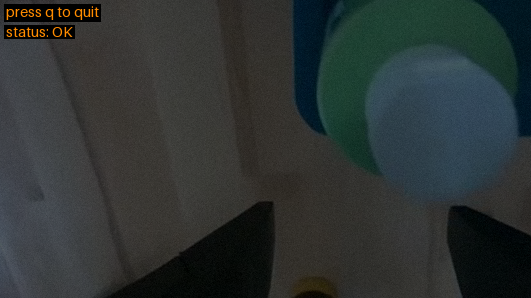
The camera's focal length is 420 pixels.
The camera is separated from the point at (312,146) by 25.8 cm.
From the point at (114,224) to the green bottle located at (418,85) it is 26.8 cm.
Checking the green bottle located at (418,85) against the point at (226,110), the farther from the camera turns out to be the point at (226,110).
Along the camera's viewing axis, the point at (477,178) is 7.6 cm out.
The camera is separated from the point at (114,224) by 30.1 cm.
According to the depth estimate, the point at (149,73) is 25.5 cm from the camera.
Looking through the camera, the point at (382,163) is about 7.9 cm away.
